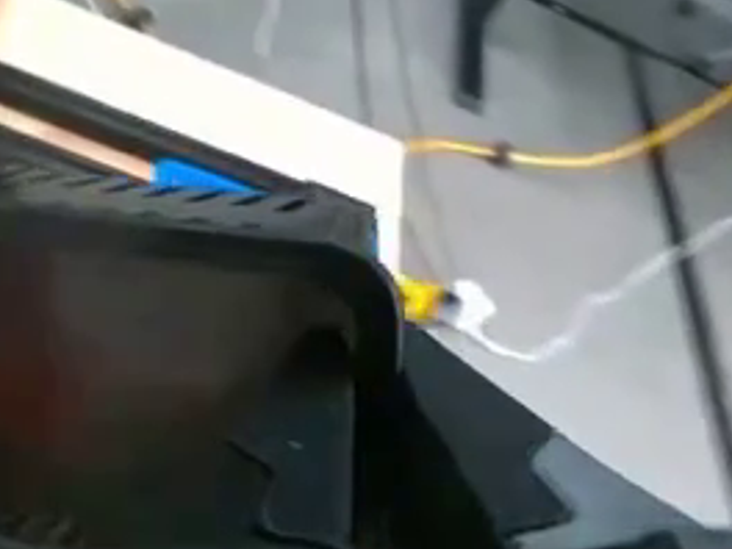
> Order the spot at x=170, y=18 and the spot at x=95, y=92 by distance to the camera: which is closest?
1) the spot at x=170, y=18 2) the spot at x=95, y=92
2
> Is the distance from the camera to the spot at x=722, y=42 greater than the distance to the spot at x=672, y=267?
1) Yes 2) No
1
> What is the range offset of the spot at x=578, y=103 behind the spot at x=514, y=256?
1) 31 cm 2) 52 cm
2
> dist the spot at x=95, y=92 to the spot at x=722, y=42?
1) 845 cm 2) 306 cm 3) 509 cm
2
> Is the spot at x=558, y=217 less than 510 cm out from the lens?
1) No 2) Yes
2
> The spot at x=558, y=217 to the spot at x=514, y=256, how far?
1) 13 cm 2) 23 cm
2
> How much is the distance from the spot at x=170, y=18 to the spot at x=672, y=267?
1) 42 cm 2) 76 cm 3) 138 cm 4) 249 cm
3
